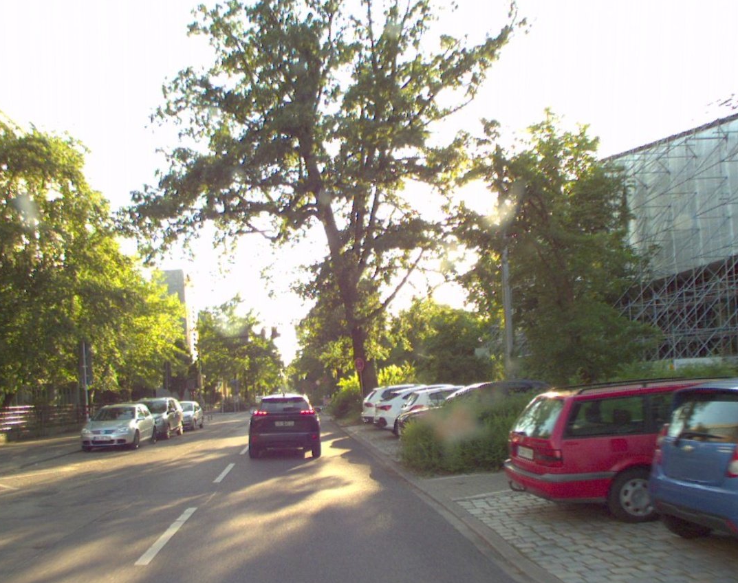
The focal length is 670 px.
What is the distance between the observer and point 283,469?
1313cm

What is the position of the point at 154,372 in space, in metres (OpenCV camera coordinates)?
(-13.03, 4.75, 38.66)

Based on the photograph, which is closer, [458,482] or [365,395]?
[458,482]

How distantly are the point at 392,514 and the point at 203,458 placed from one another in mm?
9001

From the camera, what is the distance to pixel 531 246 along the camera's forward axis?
2018 cm

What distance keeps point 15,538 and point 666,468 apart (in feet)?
22.2

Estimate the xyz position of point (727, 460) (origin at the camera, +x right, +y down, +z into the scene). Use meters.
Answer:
(2.77, 1.33, 5.48)

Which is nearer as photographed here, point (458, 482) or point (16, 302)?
point (458, 482)

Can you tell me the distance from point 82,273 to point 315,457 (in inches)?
576

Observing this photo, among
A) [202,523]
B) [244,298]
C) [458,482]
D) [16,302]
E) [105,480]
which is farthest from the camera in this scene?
[244,298]

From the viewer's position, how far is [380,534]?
6840 millimetres

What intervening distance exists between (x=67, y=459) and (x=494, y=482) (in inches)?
490

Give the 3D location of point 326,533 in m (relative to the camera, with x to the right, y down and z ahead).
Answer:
(-0.47, 2.57, 6.88)

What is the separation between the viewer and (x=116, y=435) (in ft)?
63.8

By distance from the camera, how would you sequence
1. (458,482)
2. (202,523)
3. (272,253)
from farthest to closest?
(272,253)
(458,482)
(202,523)

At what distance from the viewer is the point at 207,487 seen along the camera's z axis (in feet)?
34.7

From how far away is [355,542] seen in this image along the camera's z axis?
259 inches

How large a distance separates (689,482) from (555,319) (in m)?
14.2

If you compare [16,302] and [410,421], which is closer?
[410,421]

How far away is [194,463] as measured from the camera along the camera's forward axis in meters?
14.6

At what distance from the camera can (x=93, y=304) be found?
23.3m

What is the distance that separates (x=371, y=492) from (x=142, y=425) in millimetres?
13524

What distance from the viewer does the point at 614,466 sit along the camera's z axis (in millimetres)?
7415
